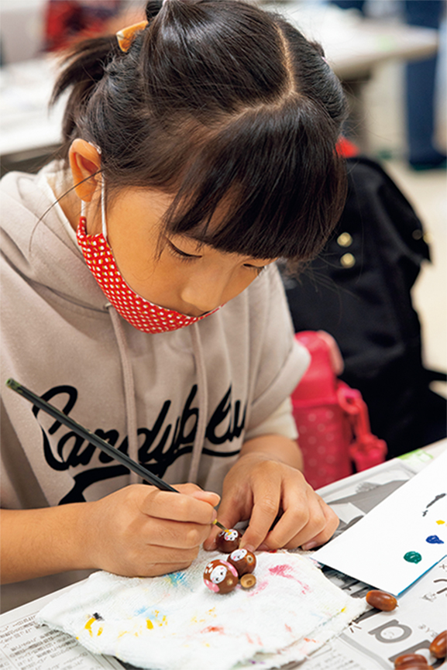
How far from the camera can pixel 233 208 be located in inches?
23.6

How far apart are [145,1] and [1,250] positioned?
1.12ft

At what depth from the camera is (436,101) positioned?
3758 mm

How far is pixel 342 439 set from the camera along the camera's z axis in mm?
1229

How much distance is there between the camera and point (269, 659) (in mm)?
536

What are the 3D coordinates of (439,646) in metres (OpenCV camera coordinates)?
(0.16, 0.24, 0.53)

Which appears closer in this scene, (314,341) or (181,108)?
(181,108)

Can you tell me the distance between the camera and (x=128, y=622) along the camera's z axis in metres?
0.58

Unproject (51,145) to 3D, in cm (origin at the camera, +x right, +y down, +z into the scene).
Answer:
(-41, -45, 167)

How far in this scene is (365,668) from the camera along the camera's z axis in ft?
1.73

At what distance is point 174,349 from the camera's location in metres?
0.90

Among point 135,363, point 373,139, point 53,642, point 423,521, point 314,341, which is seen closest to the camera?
point 53,642

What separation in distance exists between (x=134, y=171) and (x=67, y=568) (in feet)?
1.34

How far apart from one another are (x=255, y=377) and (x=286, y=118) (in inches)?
18.1

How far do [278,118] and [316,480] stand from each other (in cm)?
72

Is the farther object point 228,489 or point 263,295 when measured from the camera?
point 263,295

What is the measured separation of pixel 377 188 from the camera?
143 cm

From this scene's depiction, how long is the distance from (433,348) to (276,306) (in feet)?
4.54

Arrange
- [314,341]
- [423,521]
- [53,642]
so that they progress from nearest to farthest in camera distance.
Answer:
1. [53,642]
2. [423,521]
3. [314,341]

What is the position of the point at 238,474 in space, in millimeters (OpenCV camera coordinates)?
(17, 164, 819)

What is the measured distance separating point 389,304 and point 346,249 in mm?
143

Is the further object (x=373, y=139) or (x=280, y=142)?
(x=373, y=139)

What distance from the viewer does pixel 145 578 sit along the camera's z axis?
0.65m
